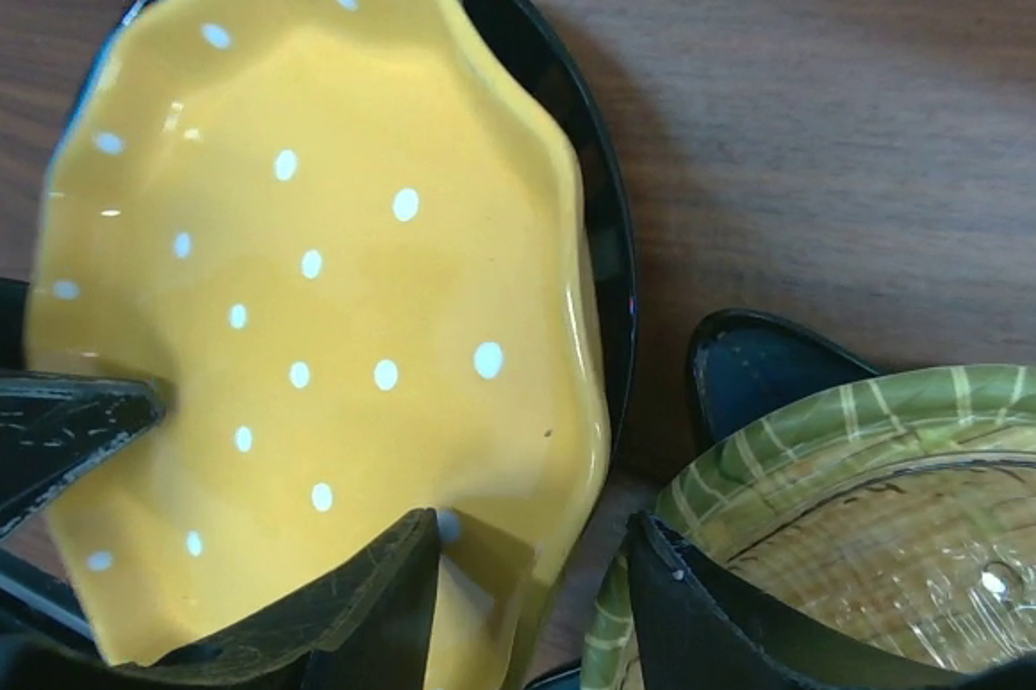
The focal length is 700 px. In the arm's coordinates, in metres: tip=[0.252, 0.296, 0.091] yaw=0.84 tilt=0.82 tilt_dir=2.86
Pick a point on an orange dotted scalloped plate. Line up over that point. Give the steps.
Orange dotted scalloped plate: at (314, 209)
Spot straight below the gripper: (530, 523)
Offset right in the image ≈ -0.059 m
Offset up in the image ≈ 0.070 m
Image right, in the arm's axes = (cos(yaw), sin(yaw)) = (cos(0.84), sin(0.84)) = (0.667, 0.745)
Image up, in the arm's axes = (-sin(yaw), cos(yaw)) = (-0.745, 0.667)
Move = offset right * image right + offset up * image up = -0.059 * (0.667, 0.745) + 0.070 * (-0.745, 0.667) = (-0.092, 0.003) m
Goal = tip + move = (0.252, 0.296) + (-0.092, 0.003) = (0.160, 0.299) m
Distance to move = sqrt((-0.092)^2 + 0.003^2) = 0.092 m
Lined up already (within 0.02 m)? 0.092 >= 0.02, so no
